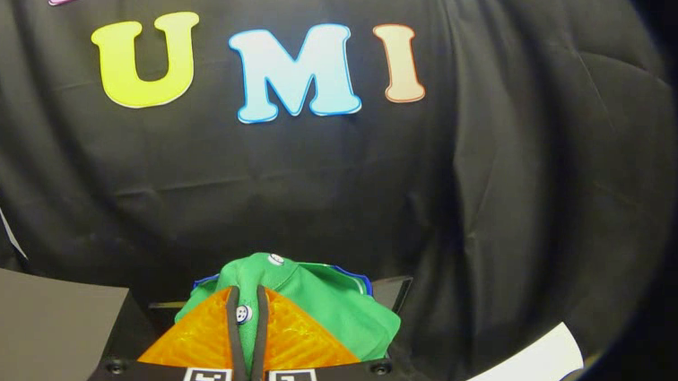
- Estimate the real-world distance between the spot at 326,152 and the spot at 82,206.
- approximately 809 mm
- Kindly provide the distance between the spot at 276,88 and the spot at 458,91.
- approximately 615 mm
- Tell me the distance from the camera to the spot at 458,91.
- approximately 906 mm
- Compute the depth of the spot at 276,88 in camera coordinates.
- approximately 769 mm
